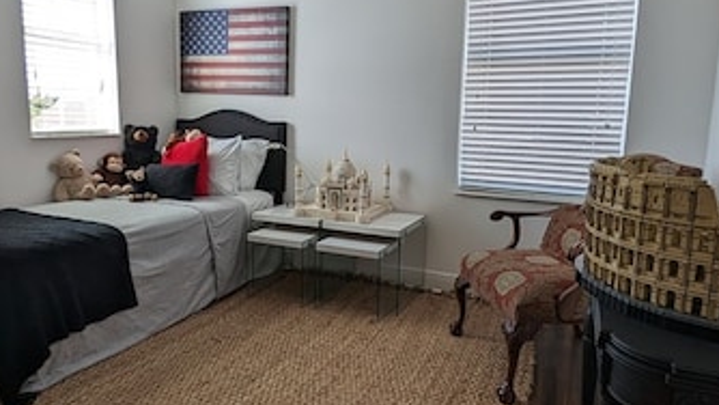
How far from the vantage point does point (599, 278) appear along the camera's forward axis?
47.7 inches

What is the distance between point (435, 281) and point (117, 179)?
7.78 ft

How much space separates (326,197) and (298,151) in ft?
2.14

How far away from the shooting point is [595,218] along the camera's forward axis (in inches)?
48.0

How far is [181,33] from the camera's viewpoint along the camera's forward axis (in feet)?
13.4

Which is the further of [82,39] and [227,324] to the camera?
[82,39]

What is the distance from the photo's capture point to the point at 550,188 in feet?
10.5

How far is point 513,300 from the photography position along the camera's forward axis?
2186 mm

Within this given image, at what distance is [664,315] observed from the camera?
1.05 metres

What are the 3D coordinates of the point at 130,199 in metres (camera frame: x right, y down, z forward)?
(-1.52, -0.03, 3.27)

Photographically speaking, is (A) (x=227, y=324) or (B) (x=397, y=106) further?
(B) (x=397, y=106)

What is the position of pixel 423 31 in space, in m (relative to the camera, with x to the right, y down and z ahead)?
(0.42, -1.15, 3.34)

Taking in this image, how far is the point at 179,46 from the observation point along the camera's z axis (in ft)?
13.4

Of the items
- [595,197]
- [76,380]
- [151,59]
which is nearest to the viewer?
[595,197]

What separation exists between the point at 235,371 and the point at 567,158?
226 centimetres

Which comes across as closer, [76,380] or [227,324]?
[76,380]

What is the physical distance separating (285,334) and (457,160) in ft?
5.19

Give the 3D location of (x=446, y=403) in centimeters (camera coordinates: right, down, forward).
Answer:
(36, 84, 218)

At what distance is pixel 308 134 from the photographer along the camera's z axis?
3.78m

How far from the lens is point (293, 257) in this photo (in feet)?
13.0

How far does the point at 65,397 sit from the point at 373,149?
2.34 meters

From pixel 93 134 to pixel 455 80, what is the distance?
2.59m

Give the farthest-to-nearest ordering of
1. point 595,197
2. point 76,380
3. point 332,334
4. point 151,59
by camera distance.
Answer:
point 151,59
point 332,334
point 76,380
point 595,197
